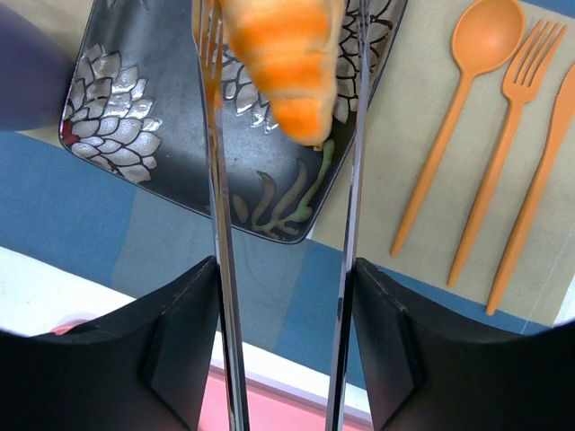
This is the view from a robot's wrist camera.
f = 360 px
Prompt: If I'm facing the camera, should I look to my left or right of the orange spoon located at (x=466, y=81) to find the orange striped bread roll located at (x=291, y=64)?
Response: Right

Prompt: If objects are stored in an array ordered by image column, with index 0 at the left, which gets index 0: the orange spoon located at (x=466, y=81) or the orange striped bread roll located at (x=291, y=64)?
Response: The orange striped bread roll

